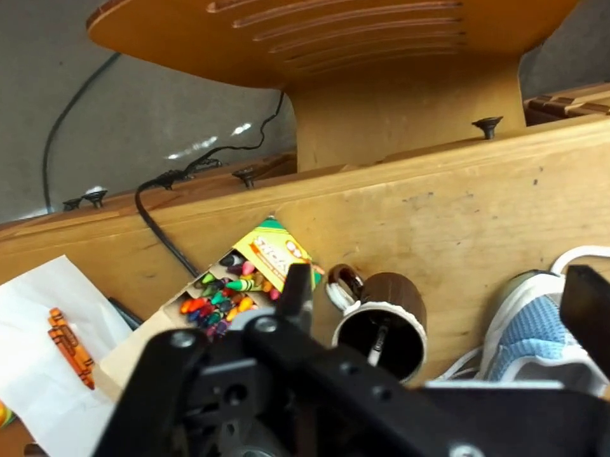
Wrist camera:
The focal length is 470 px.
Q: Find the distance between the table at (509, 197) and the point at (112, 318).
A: Just about 16.0 inches.
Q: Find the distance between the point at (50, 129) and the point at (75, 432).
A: Just about 42.4 inches.
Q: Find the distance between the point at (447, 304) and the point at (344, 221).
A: Just about 4.8 inches.
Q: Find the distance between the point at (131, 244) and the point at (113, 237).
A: Just about 0.8 inches.
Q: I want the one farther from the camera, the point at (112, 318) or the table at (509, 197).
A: That's the point at (112, 318).
